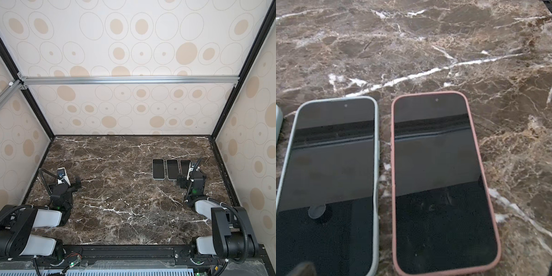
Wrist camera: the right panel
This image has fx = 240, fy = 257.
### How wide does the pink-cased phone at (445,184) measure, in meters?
0.072 m

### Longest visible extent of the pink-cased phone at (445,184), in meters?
0.148 m

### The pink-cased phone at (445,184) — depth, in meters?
0.184 m

